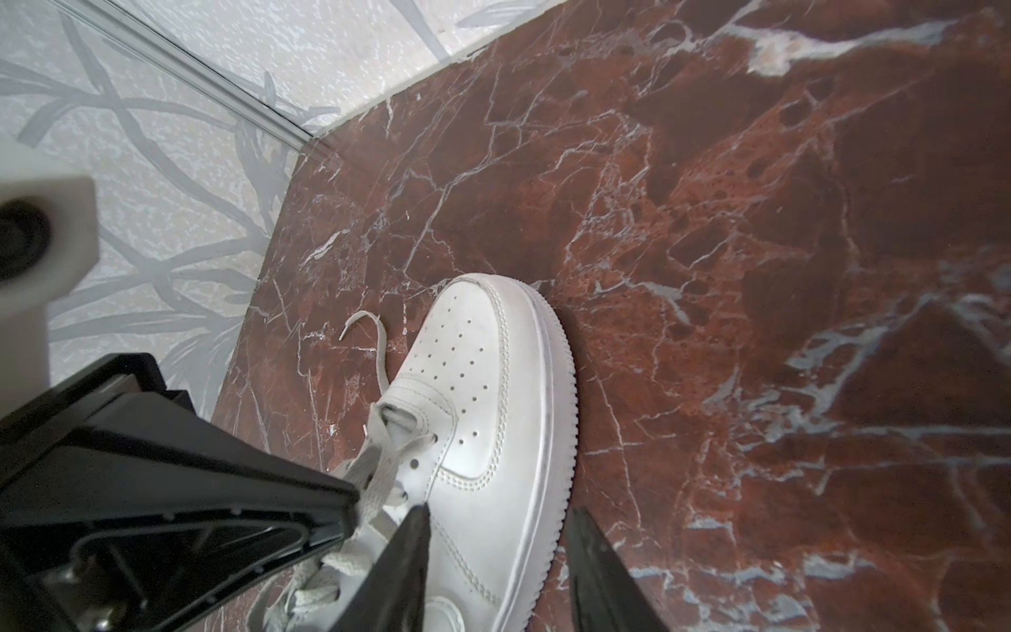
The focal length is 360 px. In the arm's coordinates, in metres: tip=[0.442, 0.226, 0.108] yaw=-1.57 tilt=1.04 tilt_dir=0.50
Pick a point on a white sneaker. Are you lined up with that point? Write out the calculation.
White sneaker: pixel (468, 446)
Going straight down, the gripper lands at: (622, 499)
Error right in the picture: about -0.046 m
Error up in the picture: about 0.022 m
Picture right, in the arm's axes = (cos(yaw), sin(yaw)) = (cos(-1.57), sin(-1.57)) = (0.001, -1.000)
Picture up, in the arm's axes = (-sin(yaw), cos(yaw)) = (1.000, 0.001)
Move = error right * picture right + error up * picture up = -0.046 * (0.001, -1.000) + 0.022 * (1.000, 0.001) = (0.022, 0.046) m
Target = tip + move = (0.442, 0.226) + (0.022, 0.046) = (0.464, 0.272) m
Length of the move = sqrt(0.022^2 + 0.046^2) = 0.051 m
Lined up (within 0.02 m)? 0.051 >= 0.02, so no
